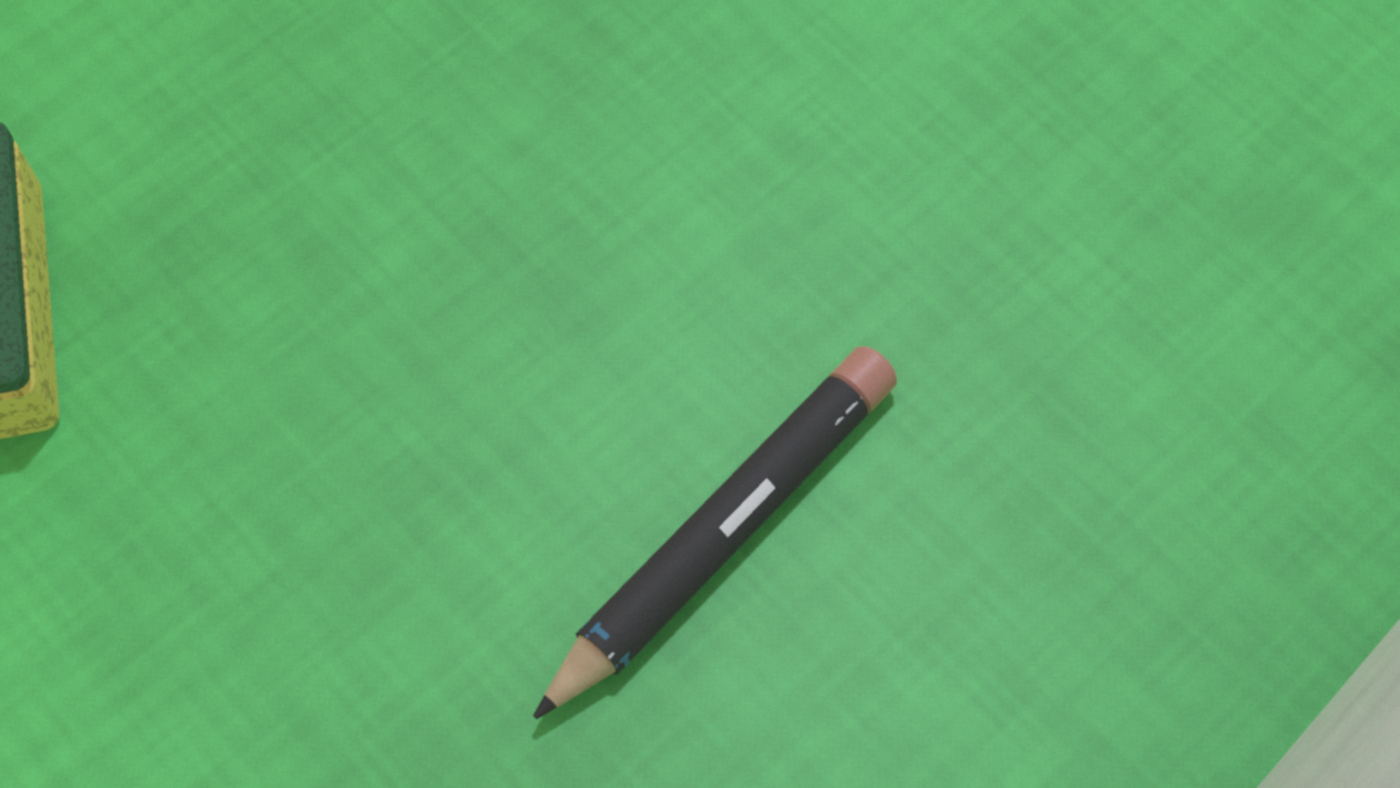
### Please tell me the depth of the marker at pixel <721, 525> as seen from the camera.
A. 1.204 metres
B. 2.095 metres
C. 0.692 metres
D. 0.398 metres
D. 0.398 metres

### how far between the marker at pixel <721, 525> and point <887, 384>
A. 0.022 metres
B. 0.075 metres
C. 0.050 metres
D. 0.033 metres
C. 0.050 metres

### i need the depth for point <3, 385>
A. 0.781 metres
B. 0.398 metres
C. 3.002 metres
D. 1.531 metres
B. 0.398 metres

